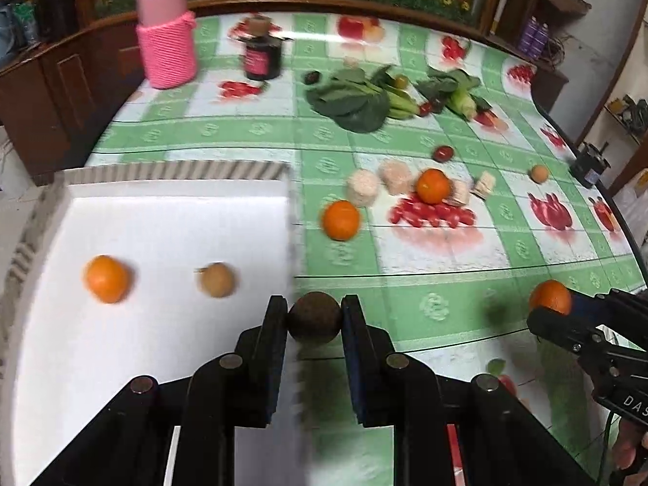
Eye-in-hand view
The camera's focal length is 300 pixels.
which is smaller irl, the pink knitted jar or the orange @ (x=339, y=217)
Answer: orange
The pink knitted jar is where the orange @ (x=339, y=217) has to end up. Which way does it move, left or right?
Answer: left
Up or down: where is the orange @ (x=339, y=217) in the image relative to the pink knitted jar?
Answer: down
